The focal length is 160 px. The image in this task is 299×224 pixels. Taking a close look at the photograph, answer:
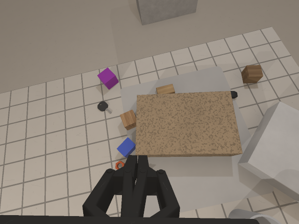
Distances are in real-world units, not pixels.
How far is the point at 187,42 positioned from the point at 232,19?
18.25 inches

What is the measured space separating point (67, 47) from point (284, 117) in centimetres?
166.5

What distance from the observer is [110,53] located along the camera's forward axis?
142.7 cm

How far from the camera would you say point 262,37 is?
0.47 meters

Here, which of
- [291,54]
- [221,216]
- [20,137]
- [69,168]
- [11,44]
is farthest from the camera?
[11,44]

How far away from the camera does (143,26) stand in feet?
4.91

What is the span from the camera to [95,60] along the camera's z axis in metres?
1.42

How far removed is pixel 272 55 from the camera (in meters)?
0.45

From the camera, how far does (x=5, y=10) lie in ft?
5.77

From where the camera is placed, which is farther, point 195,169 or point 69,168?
point 69,168

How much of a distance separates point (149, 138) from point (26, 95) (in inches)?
15.66

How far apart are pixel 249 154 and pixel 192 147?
11.7 cm

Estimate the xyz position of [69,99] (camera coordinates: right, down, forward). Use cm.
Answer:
(-22.5, -3.6, 45.9)

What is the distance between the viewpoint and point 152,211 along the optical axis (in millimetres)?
345

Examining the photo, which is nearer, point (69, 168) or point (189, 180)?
point (189, 180)

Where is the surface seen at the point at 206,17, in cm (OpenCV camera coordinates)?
(51.3, -84.8, 146.5)

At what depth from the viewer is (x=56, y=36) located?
156.1 centimetres
